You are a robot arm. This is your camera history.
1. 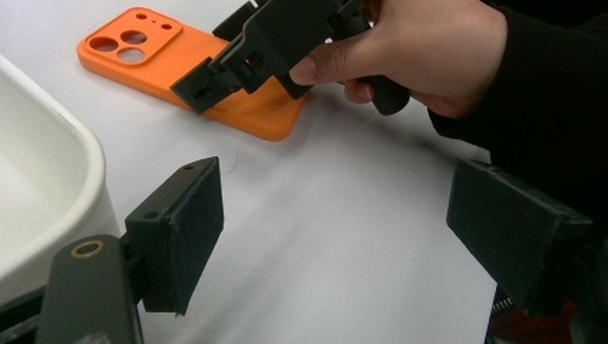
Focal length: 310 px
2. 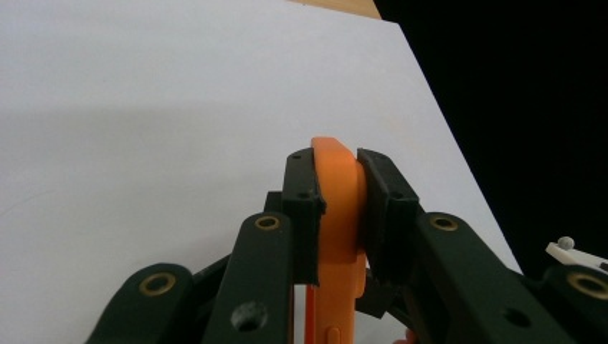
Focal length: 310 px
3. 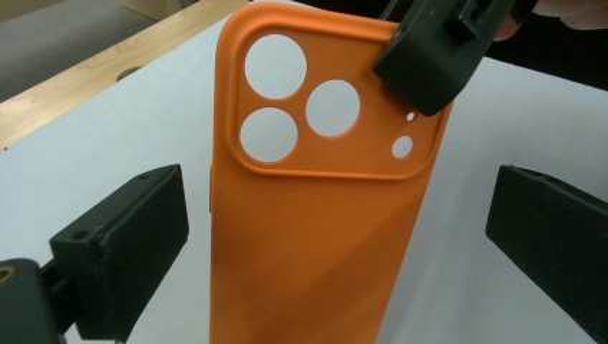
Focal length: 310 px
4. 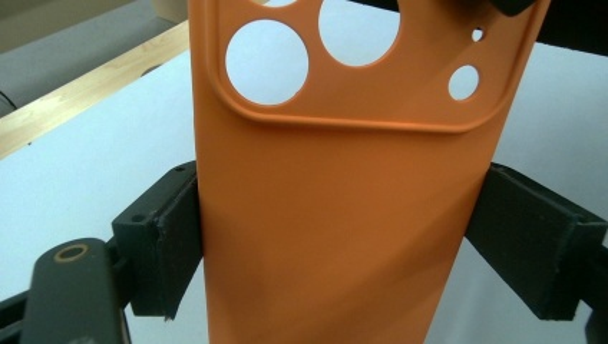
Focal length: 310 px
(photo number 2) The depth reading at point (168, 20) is 24 cm.
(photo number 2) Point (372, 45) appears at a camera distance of 40 cm.
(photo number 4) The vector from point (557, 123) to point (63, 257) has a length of 34 cm.
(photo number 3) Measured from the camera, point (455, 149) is 29 cm away.
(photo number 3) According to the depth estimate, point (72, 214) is 23 cm from the camera.
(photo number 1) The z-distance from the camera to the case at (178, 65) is 22 cm.
